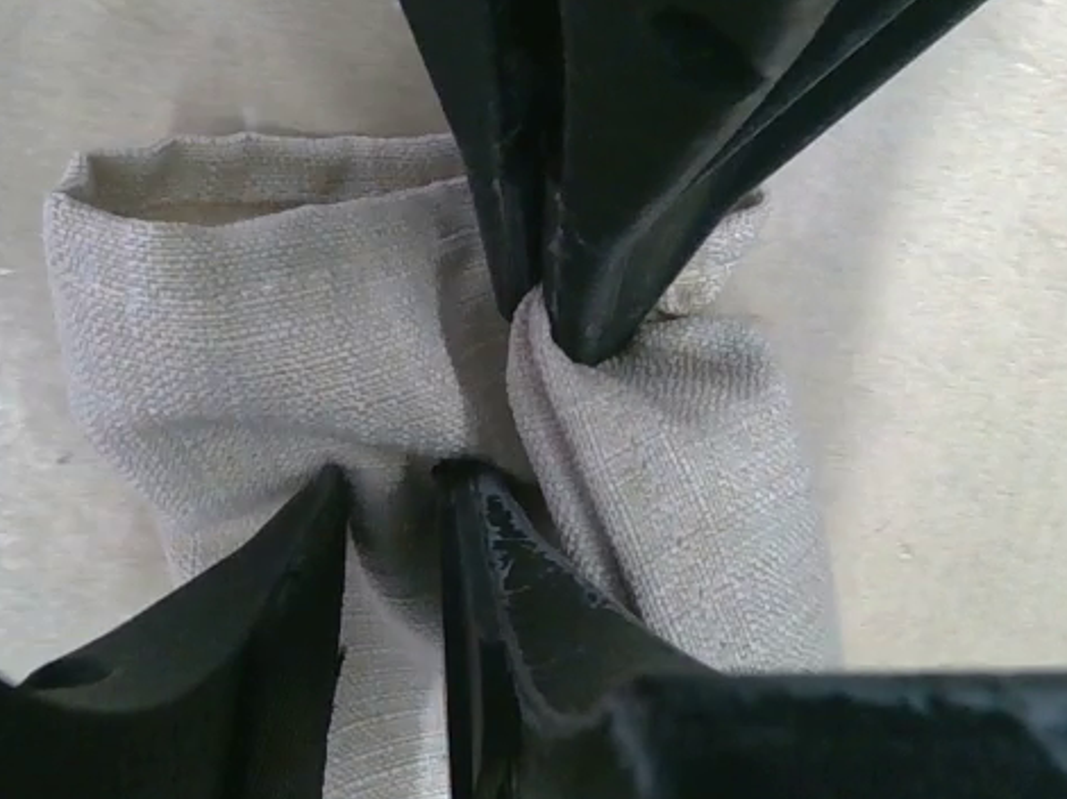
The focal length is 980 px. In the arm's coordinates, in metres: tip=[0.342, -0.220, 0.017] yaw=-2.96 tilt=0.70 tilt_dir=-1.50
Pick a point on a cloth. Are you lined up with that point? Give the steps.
Cloth: at (291, 341)
Where the gripper would land if lowered vertically: (406, 494)
Gap right in the image ≈ -0.017 m
Gap up in the image ≈ 0.025 m
Image right, in the arm's axes = (cos(yaw), sin(yaw)) = (cos(-2.96), sin(-2.96)) = (-0.984, -0.181)
Image up, in the arm's axes = (-sin(yaw), cos(yaw)) = (0.181, -0.984)
Move = gap right · image right + gap up · image up = -0.017 · (-0.984, -0.181) + 0.025 · (0.181, -0.984) = (0.021, -0.022) m
New position = tip + move = (0.342, -0.220) + (0.021, -0.022) = (0.363, -0.242) m
Length of the move = √(0.021² + (-0.022)²) = 0.030 m
Lined up (within 0.02 m)? 0.030 ≥ 0.02, so no
